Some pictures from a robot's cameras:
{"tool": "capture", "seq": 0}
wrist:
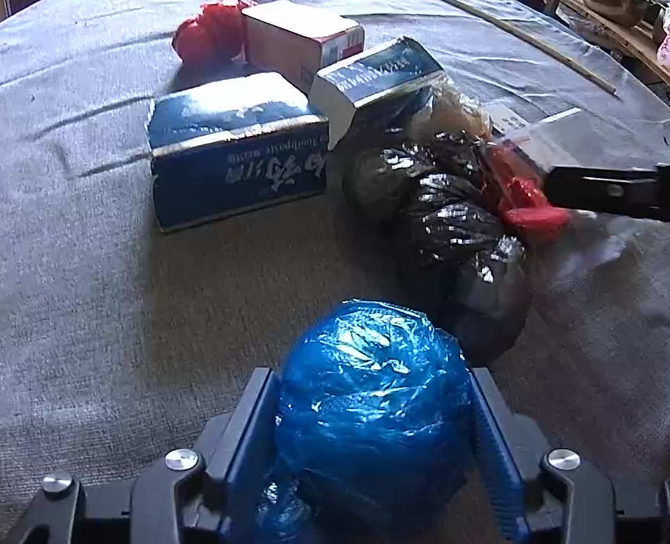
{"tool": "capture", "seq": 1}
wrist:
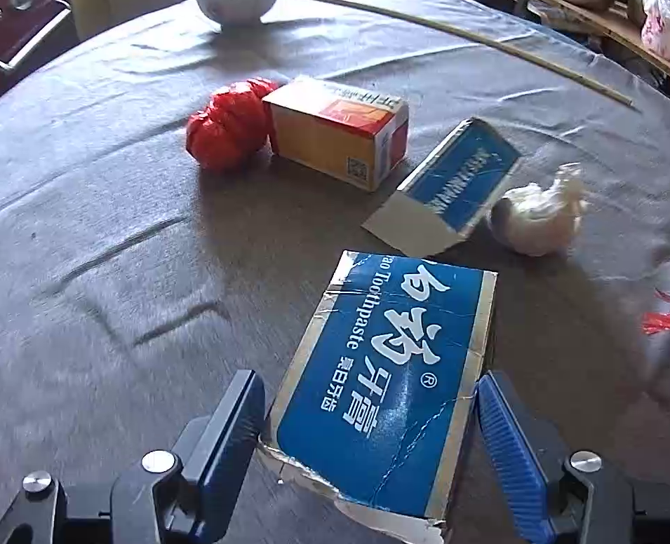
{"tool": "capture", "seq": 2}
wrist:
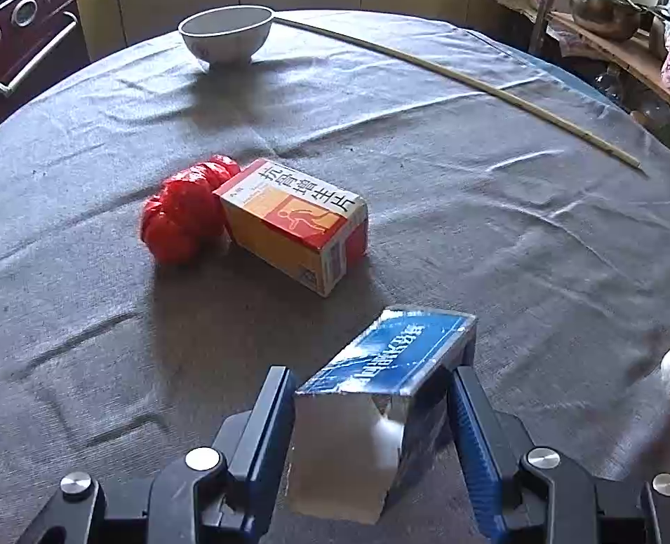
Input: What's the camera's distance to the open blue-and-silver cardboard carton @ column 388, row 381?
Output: About 4.5in
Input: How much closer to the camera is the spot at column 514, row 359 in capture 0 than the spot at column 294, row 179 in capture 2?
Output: 3.1in
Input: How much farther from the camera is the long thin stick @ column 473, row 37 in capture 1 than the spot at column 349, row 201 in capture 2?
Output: 8.5in
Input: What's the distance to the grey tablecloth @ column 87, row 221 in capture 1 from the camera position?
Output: About 10.0in
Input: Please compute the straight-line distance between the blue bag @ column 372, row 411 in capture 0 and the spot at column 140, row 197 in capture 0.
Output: About 7.0in
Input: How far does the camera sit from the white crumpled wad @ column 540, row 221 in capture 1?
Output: About 8.3in
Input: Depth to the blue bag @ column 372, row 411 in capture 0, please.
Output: About 4.0in
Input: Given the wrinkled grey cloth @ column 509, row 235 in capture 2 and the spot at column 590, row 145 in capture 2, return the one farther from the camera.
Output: The spot at column 590, row 145 in capture 2
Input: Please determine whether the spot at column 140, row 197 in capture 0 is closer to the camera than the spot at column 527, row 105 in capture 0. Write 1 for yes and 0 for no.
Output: 1
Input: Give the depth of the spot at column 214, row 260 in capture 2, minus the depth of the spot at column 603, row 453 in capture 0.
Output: 4.8in
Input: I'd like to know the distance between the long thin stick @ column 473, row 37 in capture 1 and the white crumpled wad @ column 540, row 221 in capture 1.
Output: About 14.5in
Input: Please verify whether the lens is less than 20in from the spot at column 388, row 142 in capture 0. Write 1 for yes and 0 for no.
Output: 1
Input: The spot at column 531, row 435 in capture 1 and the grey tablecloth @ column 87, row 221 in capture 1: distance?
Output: About 10.9in
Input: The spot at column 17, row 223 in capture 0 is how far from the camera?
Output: About 7.7in
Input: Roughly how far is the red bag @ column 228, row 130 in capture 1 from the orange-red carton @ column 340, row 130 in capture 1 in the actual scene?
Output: About 2.9in
